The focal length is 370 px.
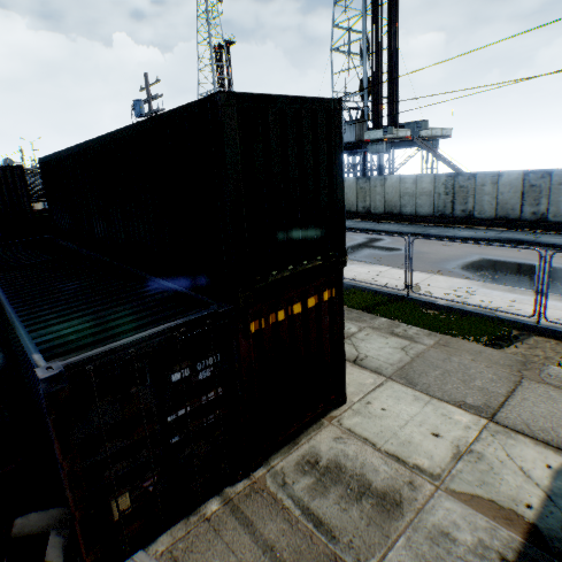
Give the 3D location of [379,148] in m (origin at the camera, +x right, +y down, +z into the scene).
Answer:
(8.56, -11.77, 32.60)

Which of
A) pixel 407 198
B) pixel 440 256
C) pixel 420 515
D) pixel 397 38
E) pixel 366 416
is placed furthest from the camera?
pixel 397 38

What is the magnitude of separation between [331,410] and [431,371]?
9.20 feet

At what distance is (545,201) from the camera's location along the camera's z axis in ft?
70.6

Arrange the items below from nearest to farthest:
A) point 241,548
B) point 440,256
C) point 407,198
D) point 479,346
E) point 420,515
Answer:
1. point 241,548
2. point 420,515
3. point 479,346
4. point 440,256
5. point 407,198

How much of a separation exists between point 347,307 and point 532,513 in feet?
26.6

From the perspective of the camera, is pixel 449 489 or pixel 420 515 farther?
pixel 449 489

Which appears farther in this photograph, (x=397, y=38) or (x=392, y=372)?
(x=397, y=38)

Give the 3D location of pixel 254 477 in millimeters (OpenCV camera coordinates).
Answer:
(-477, 3235, 6348)

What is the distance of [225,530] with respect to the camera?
18.0 ft

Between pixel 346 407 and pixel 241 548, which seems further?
pixel 346 407

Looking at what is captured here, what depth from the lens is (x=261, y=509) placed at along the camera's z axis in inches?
228

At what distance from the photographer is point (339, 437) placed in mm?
7184

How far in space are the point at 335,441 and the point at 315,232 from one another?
12.6ft

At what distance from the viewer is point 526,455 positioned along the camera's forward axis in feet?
22.0

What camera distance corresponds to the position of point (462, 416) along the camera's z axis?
7.64m

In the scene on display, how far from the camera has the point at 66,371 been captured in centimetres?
404

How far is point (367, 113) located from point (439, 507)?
35773 mm

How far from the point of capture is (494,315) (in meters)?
11.9

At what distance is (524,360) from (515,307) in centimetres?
347

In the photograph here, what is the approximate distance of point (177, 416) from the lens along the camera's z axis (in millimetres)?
5226

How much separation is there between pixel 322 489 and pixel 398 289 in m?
9.14

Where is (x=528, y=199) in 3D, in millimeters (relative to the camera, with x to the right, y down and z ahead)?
(13889, -4750, 22039)
